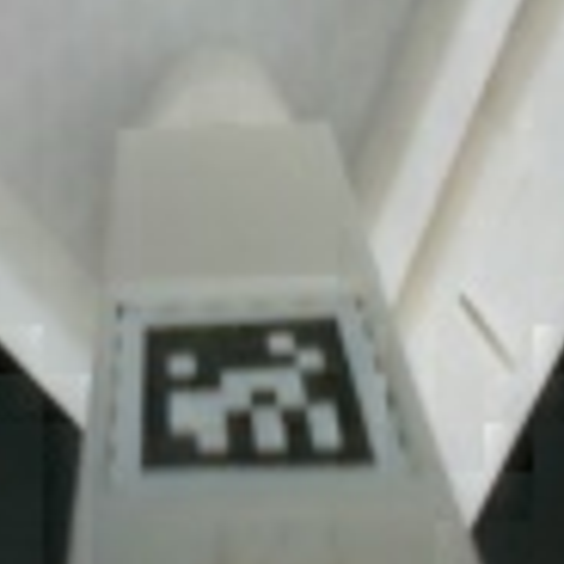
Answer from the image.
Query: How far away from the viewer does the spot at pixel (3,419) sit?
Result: 18.6 cm
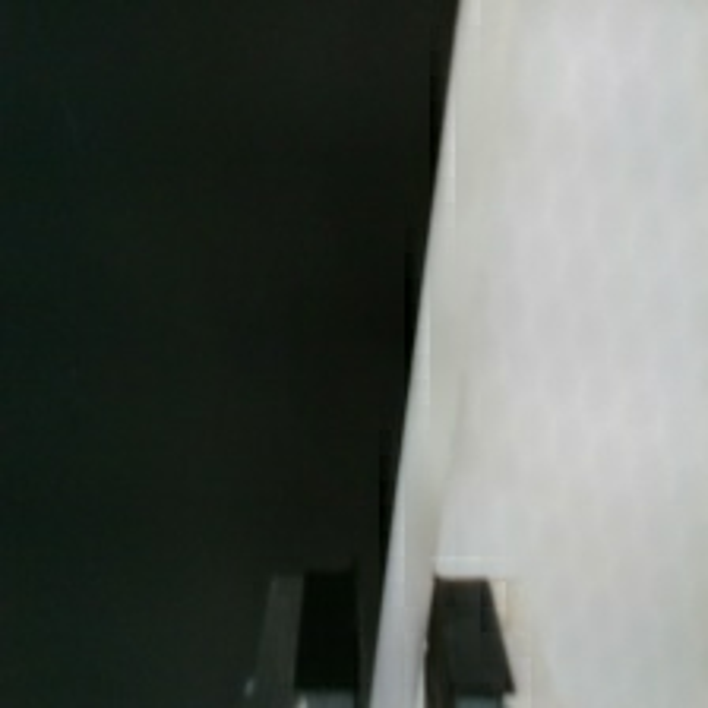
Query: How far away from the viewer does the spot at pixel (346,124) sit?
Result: 9.6 cm
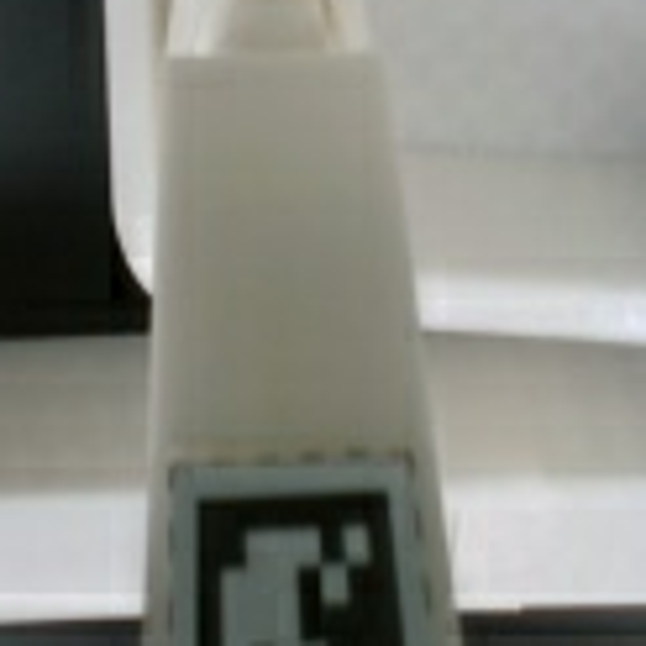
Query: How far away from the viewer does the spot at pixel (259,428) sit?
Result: 7.8 cm
